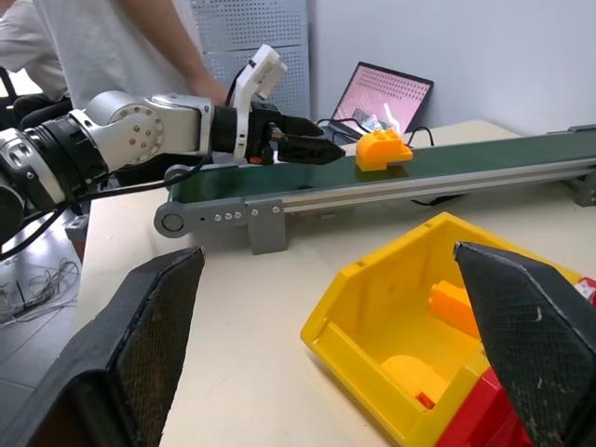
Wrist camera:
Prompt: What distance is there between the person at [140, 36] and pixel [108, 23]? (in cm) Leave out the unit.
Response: 6.1

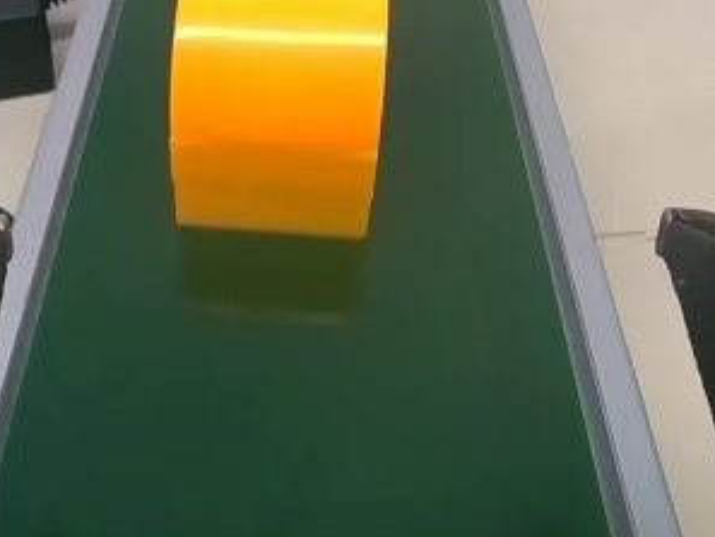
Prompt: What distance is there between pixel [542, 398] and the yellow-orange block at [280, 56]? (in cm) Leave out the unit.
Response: 6.1

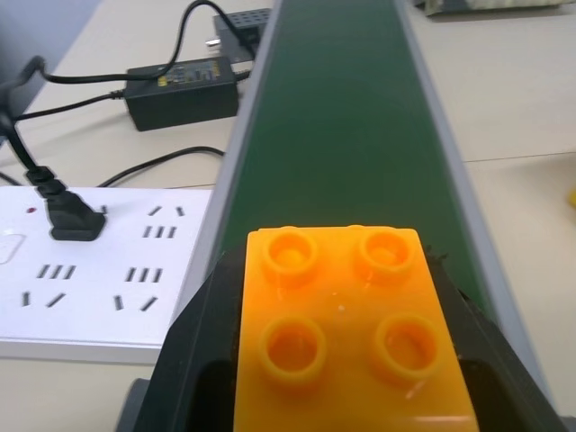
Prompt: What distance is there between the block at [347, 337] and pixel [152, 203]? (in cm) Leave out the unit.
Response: 18.2

